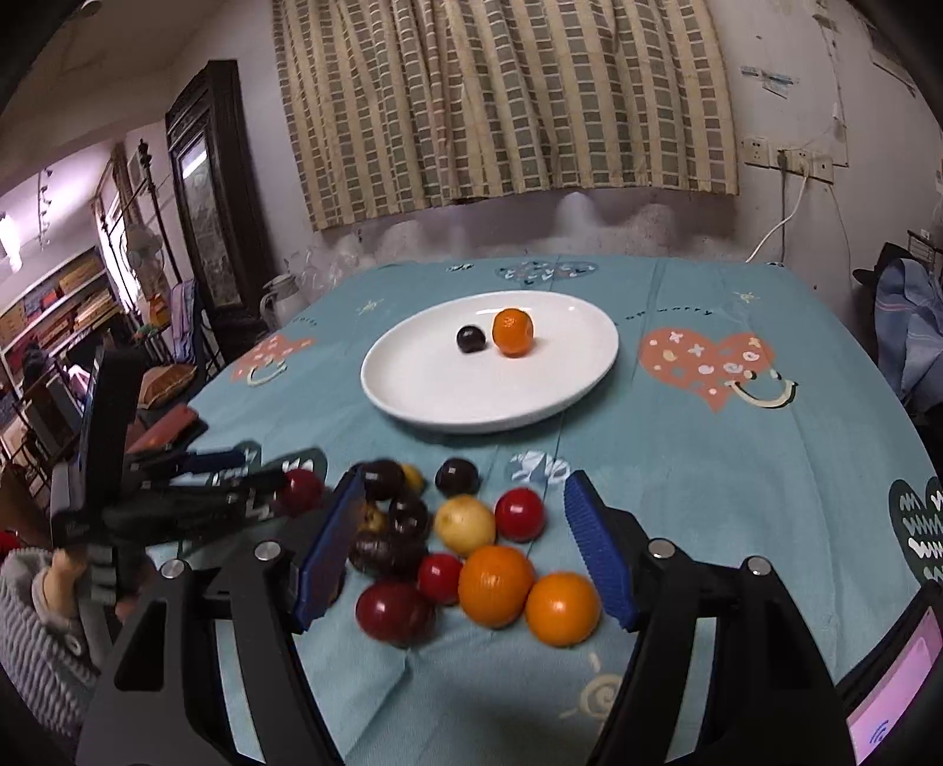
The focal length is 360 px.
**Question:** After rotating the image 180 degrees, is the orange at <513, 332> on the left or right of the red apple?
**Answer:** left

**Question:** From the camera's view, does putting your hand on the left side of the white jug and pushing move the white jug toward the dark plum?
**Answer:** yes

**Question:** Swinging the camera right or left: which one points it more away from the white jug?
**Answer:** right

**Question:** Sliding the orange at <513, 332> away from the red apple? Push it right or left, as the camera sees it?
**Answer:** right

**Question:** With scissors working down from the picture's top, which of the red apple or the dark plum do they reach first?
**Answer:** the dark plum

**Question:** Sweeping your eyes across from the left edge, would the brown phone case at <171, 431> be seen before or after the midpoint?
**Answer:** before

